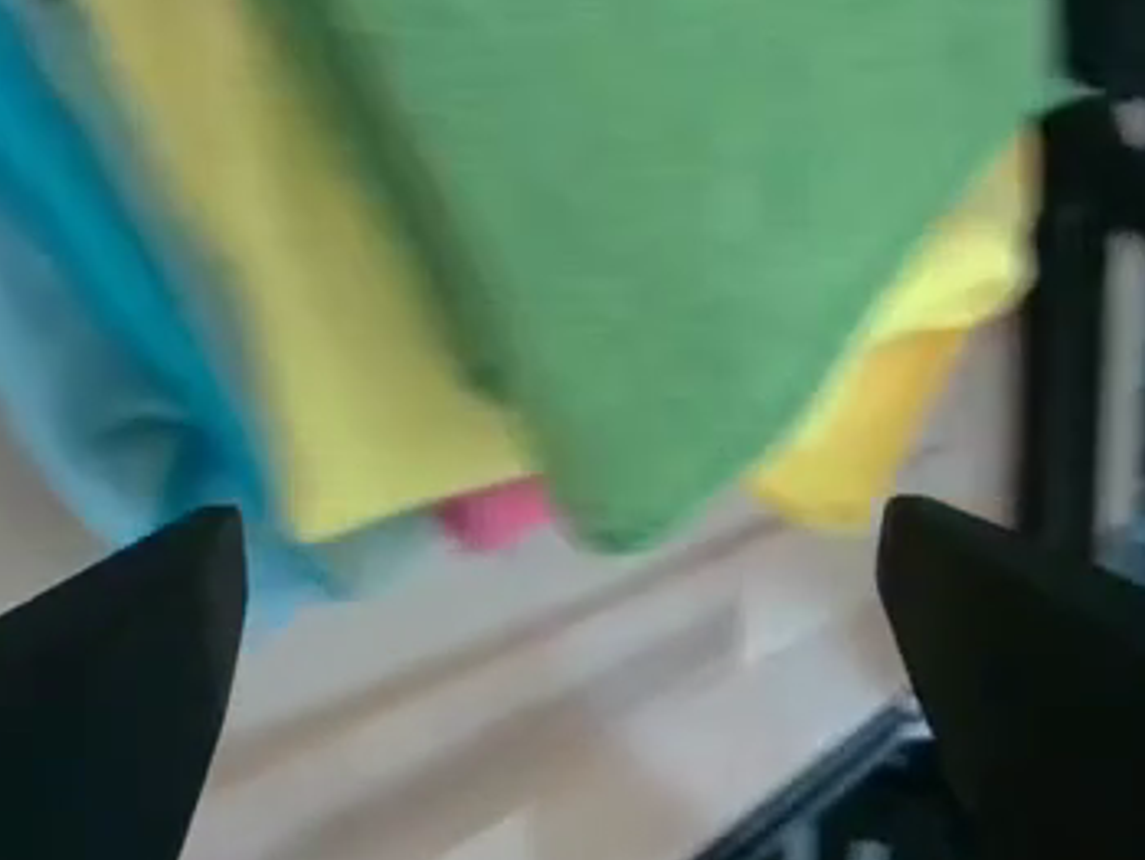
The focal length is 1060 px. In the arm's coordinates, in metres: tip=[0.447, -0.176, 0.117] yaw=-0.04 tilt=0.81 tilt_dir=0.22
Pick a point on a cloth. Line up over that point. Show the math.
Cloth: pixel (106, 436)
Spot straight below the gripper: (343, 486)
Gap right in the picture: about 0.001 m
Gap up in the picture: about -0.004 m
Picture right, in the arm's axes = (cos(yaw), sin(yaw)) = (cos(-0.04), sin(-0.04)) = (0.999, -0.040)
Picture up, in the arm's axes = (-sin(yaw), cos(yaw)) = (0.040, 0.999)
Move = gap right * picture right + gap up * picture up = 0.001 * (0.999, -0.040) + (-0.004) * (0.040, 0.999) = (0.001, -0.004) m
Target = tip + move = (0.447, -0.176) + (0.001, -0.004) = (0.448, -0.180) m
Length of the move = sqrt(0.001^2 + (-0.004)^2) = 0.004 m
Already lined up (within 0.02 m)? 0.004 < 0.02, so yes
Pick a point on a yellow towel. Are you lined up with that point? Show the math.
Yellow towel: pixel (397, 439)
Spot straight below the gripper: (343, 486)
Gap right in the picture: about 0.007 m
Gap up in the picture: about 0.005 m
Picture right, in the arm's axes = (cos(yaw), sin(yaw)) = (cos(-0.04), sin(-0.04)) = (0.999, -0.040)
Picture up, in the arm's axes = (-sin(yaw), cos(yaw)) = (0.040, 0.999)
Move = gap right * picture right + gap up * picture up = 0.007 * (0.999, -0.040) + 0.005 * (0.040, 0.999) = (0.007, 0.005) m
Target = tip + move = (0.447, -0.176) + (0.007, 0.005) = (0.454, -0.171) m
Length of the move = sqrt(0.007^2 + 0.005^2) = 0.009 m
Lined up (within 0.02 m)? 0.009 < 0.02, so yes
